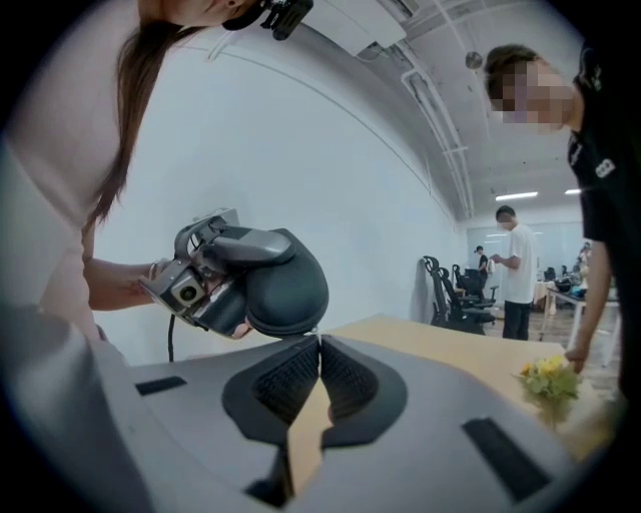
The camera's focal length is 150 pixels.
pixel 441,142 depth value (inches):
57.1
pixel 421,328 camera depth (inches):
26.3
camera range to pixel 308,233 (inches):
25.4
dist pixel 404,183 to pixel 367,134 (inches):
23.0
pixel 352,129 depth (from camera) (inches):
33.2
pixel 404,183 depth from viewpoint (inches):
49.4
